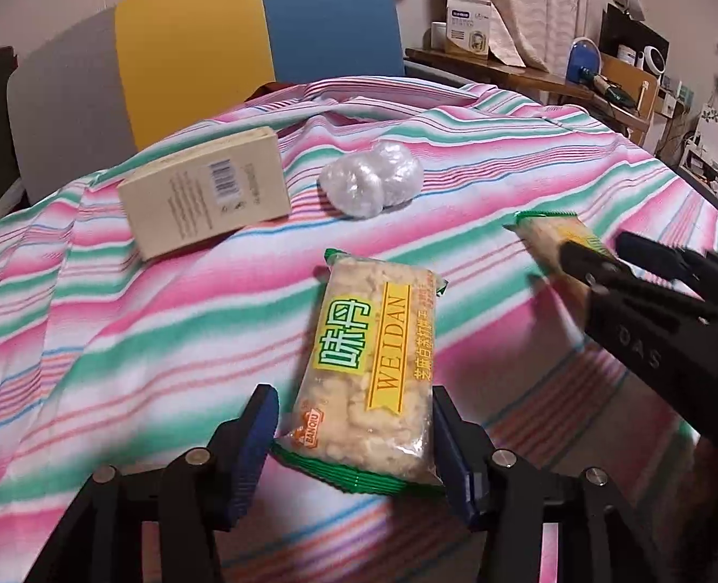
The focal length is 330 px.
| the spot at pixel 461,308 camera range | 16cm |
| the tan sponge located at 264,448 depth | not in this picture |
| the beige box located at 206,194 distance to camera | 16cm |
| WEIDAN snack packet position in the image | 373,356 |
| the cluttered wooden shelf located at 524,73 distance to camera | 77cm |
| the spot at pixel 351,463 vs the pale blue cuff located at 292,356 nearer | not in frame |
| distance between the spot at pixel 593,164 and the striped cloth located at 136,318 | 47cm |
